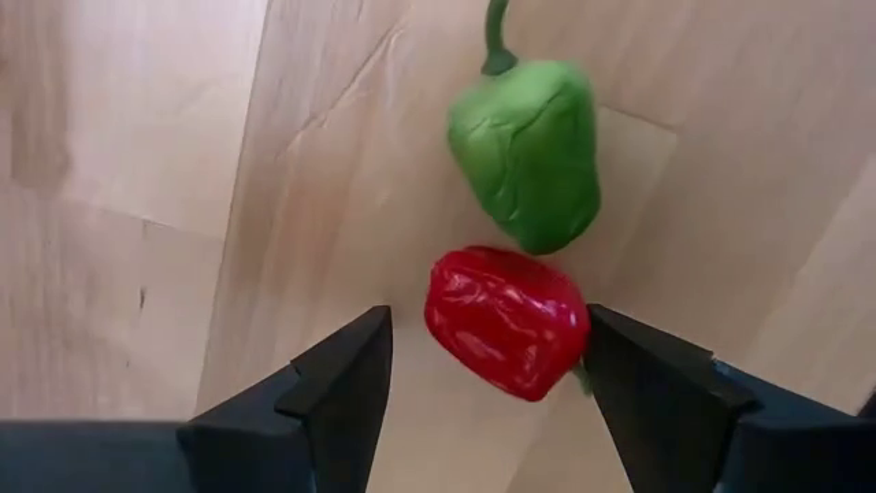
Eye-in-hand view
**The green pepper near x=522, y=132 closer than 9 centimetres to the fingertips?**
yes

